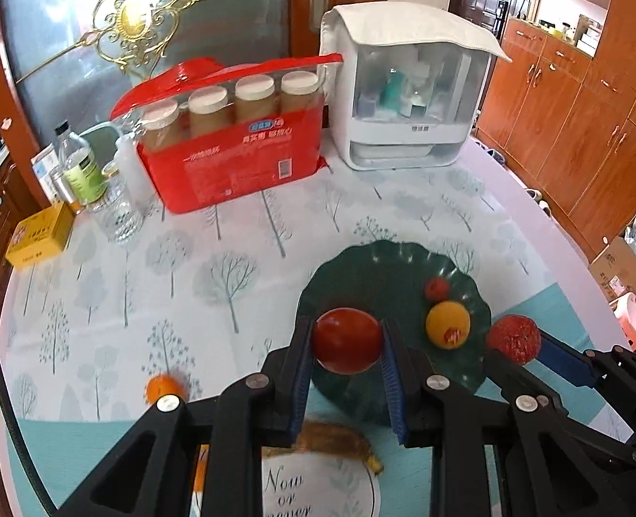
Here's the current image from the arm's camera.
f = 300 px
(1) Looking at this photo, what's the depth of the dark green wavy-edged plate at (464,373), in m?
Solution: Its depth is about 0.294 metres.
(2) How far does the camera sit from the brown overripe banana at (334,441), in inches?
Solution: I'd say 9.8 inches.
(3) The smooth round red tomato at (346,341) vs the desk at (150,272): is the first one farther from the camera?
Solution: No
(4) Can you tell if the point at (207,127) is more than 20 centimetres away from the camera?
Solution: Yes
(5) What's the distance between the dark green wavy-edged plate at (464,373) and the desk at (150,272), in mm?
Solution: About 449 millimetres apart.
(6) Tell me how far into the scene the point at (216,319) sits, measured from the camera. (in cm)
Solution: It's about 35.9 centimetres away.
